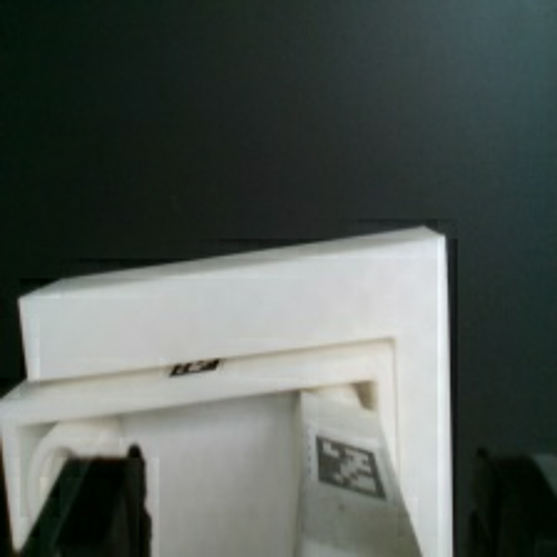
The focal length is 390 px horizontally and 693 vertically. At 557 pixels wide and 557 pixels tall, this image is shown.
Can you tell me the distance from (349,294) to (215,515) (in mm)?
93

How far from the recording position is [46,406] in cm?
15.7

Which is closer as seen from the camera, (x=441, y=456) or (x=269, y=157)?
(x=441, y=456)

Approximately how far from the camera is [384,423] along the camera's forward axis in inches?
6.03

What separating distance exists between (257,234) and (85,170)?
0.080 metres

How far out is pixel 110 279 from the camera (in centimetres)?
16.8

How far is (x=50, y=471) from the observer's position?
162 mm

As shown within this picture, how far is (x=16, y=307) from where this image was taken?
0.188m

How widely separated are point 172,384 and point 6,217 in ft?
0.325

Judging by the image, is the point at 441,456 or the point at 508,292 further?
the point at 508,292

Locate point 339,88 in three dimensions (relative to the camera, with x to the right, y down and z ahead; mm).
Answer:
(25, -46, 173)

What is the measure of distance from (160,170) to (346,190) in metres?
0.085

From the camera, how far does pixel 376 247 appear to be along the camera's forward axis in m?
0.153

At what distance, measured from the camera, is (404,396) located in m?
0.153

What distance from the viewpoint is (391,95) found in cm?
17.2

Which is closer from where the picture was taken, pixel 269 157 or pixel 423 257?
pixel 423 257

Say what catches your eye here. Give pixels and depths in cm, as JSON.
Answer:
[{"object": "tagged leg", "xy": [354, 468], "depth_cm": 12.7}]

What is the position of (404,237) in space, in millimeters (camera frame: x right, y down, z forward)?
(49, -8, 159)
